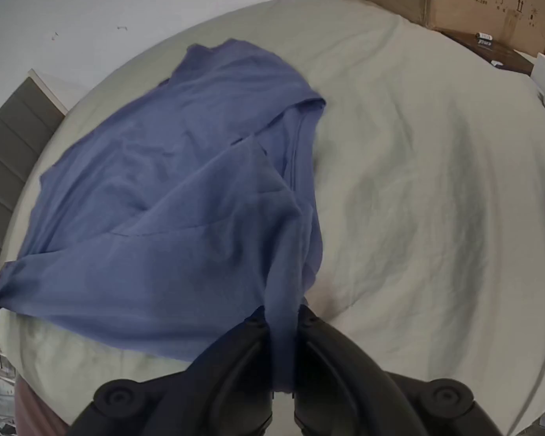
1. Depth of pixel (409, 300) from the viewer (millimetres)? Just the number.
114
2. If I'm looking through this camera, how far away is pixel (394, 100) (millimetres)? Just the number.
184
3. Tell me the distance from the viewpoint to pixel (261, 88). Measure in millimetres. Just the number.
227
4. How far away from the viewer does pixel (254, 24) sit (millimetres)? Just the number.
412
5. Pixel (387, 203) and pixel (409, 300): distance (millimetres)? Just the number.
68
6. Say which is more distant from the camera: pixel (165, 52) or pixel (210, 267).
pixel (165, 52)
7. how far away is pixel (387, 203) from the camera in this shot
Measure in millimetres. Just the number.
144
